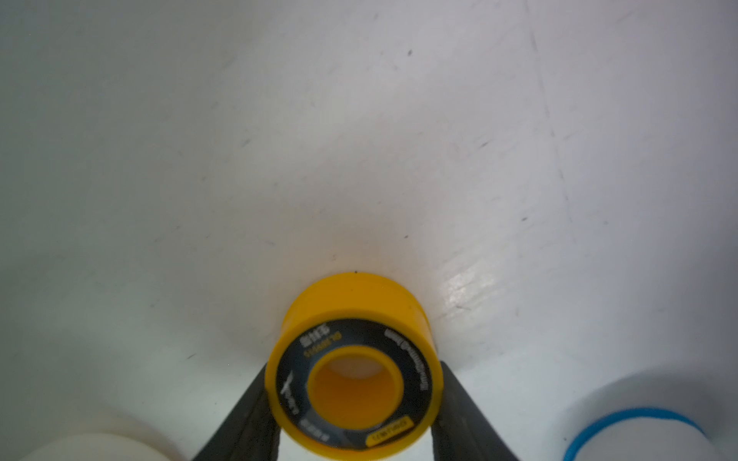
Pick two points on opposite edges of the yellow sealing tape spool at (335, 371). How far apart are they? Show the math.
Actual size ~ 5.1 cm
Edges: (266, 389), (434, 347)
Apparent size = sqrt((434 - 266)**2 + (389 - 347)**2) = 173 px
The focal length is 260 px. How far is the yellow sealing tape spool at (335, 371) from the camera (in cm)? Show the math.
Distance from the camera = focal length * actual size / apparent size = 260 * 5.1 / 173 = 7.7 cm
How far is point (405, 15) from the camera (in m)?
0.066
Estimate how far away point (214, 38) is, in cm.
7.0
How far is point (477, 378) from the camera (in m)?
0.096
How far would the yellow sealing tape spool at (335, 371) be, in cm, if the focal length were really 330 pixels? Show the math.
Distance from the camera = focal length * actual size / apparent size = 330 * 5.1 / 173 = 9.7 cm
